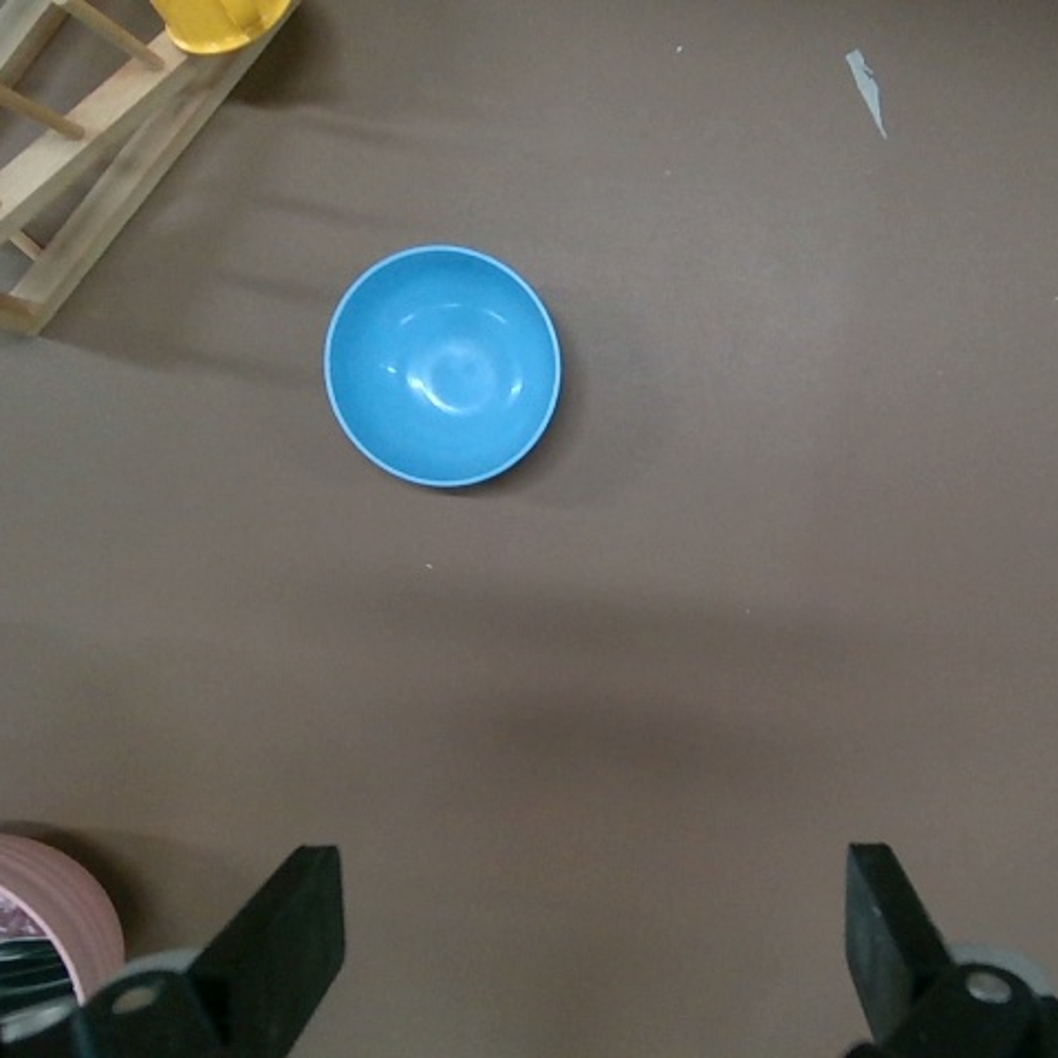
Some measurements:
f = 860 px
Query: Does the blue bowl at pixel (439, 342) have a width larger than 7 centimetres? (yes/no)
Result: Yes
